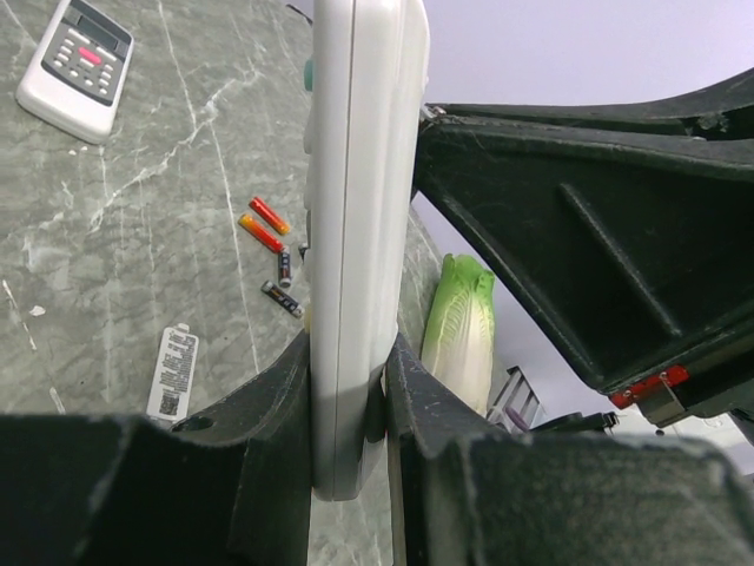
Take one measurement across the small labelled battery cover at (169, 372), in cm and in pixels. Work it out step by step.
True size ≈ 2.2 cm
Endpoints: (156, 370), (193, 376)
Size in the image = √((193 - 156)² + (376 - 370)²) = 37 px
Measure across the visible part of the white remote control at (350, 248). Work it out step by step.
True size ≈ 2.1 cm
Endpoints: (308, 245), (403, 252)
Size in the image = √((403 - 308)² + (252 - 245)²) = 95 px
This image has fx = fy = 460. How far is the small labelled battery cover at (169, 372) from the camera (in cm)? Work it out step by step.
Depth = focal length · true size / size in the image = 460 · 2.2 / 37 = 27.4 cm
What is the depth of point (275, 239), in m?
0.412
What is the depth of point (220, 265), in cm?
35.8
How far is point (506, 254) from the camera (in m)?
0.112
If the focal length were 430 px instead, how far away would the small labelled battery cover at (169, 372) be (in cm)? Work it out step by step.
Depth = focal length · true size / size in the image = 430 · 2.2 / 37 = 25.6 cm
